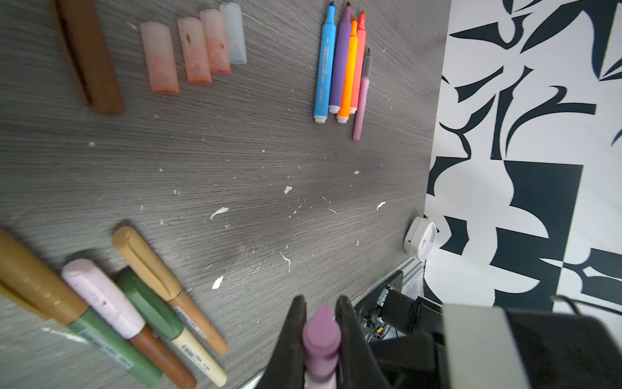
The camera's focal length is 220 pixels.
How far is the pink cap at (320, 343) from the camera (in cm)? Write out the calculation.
Actual size ≈ 1.1 cm
Edge pixels: (303, 343), (339, 343)
Size in pixels = 339 - 303 = 36 px
Depth = focal length * actual size / size in pixels = 220 * 1.1 / 36 = 6.7 cm
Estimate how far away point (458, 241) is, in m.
0.63
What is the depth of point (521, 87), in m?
0.53
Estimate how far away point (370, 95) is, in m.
0.34
